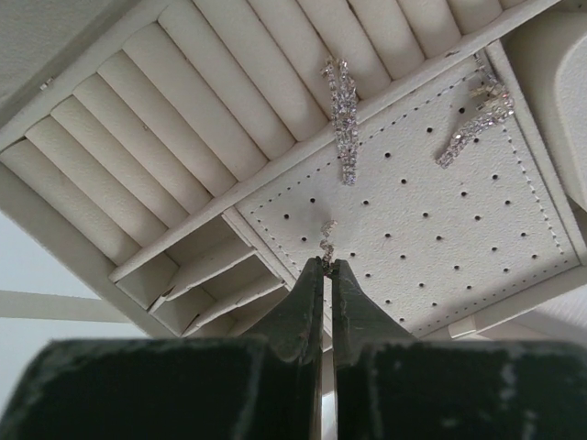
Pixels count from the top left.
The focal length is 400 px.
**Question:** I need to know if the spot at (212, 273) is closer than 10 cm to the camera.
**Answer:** No.

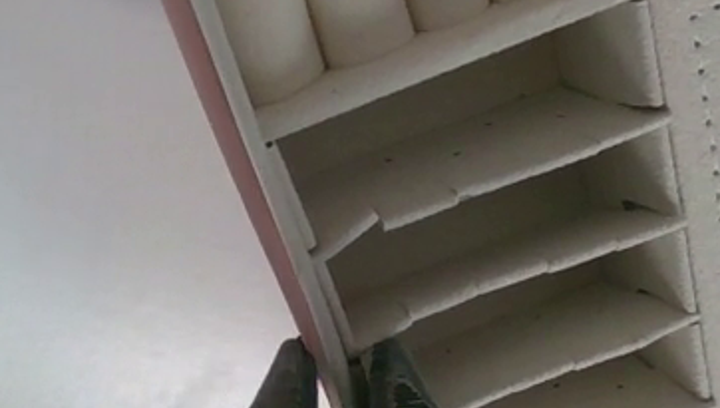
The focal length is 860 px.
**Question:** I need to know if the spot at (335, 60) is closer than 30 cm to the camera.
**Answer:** Yes.

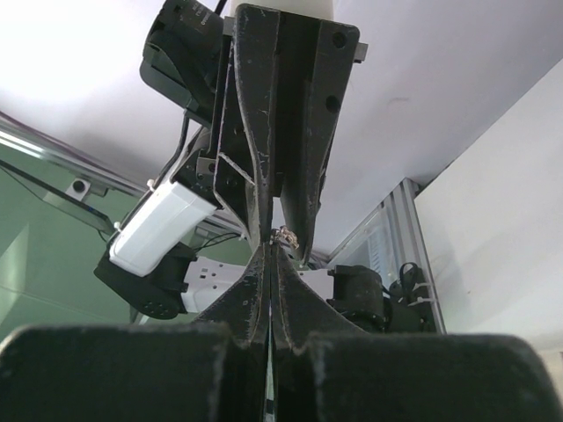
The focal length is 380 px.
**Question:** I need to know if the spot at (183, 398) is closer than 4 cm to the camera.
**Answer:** Yes.

